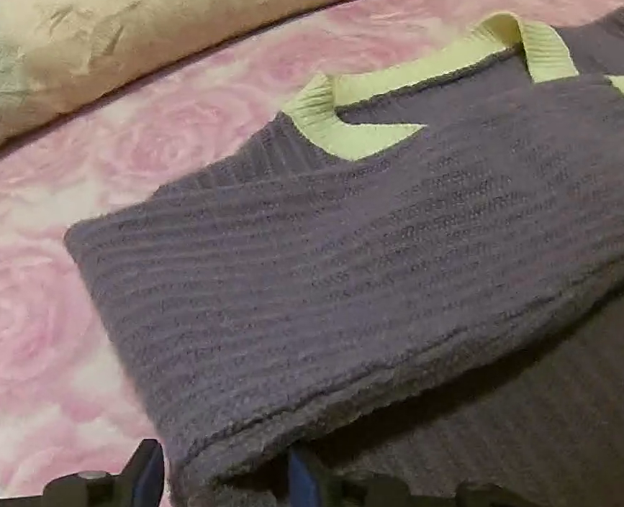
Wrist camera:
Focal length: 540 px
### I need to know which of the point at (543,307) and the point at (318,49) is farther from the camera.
The point at (318,49).

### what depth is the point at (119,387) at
21.5 cm.

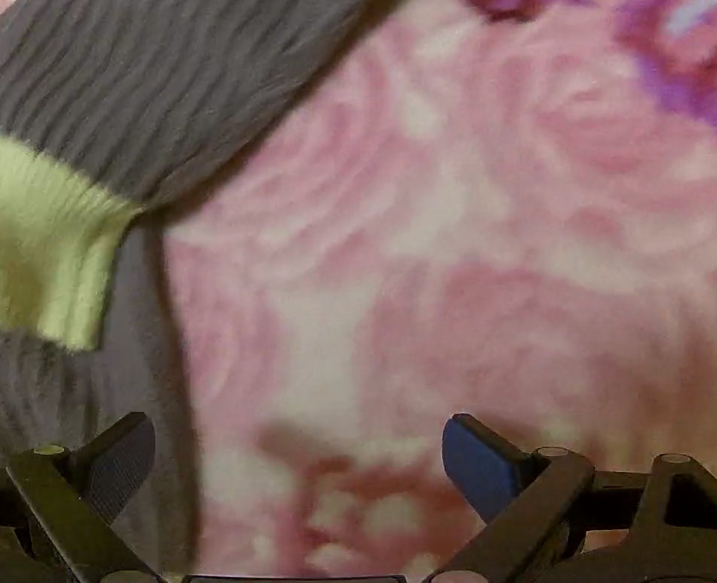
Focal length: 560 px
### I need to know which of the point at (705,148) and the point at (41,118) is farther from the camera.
The point at (41,118).

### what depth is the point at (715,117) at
16.5 cm.

